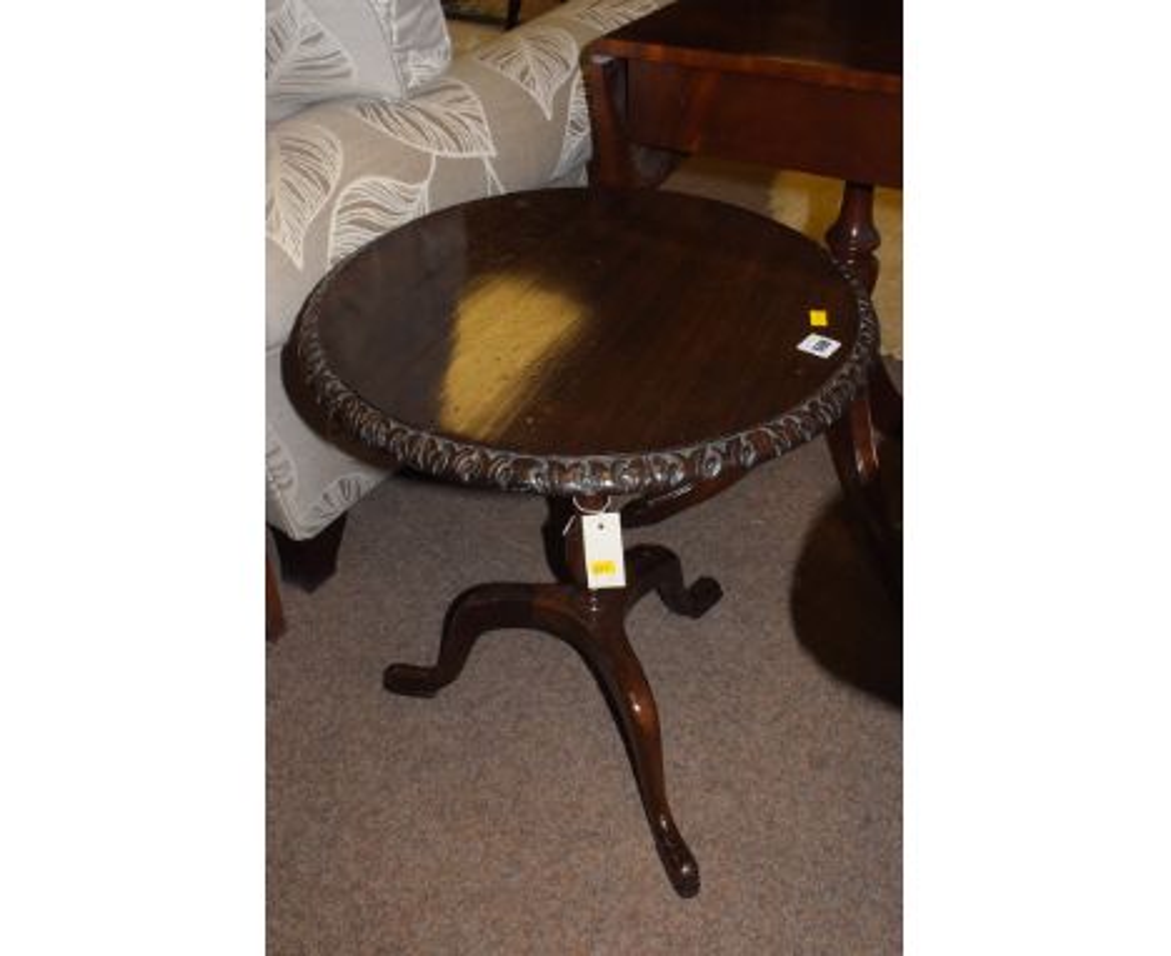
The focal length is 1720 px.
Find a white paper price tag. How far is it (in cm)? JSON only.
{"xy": [604, 549], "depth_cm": 153.5}
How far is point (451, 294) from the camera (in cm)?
153.9
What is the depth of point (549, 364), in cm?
144.3
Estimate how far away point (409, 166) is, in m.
1.747
